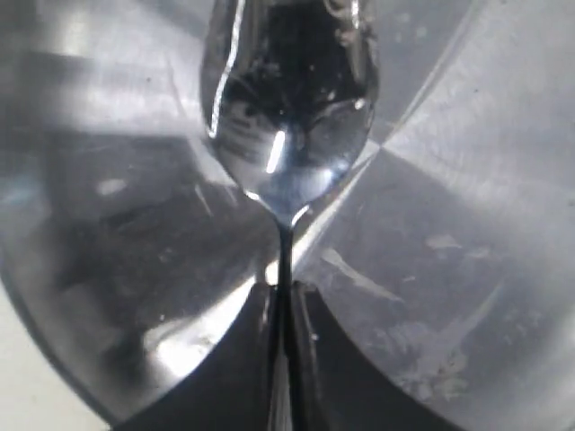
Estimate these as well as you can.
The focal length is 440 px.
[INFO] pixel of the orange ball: not in this picture
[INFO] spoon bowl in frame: yes
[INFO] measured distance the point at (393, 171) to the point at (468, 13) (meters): 0.058
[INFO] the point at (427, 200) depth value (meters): 0.162
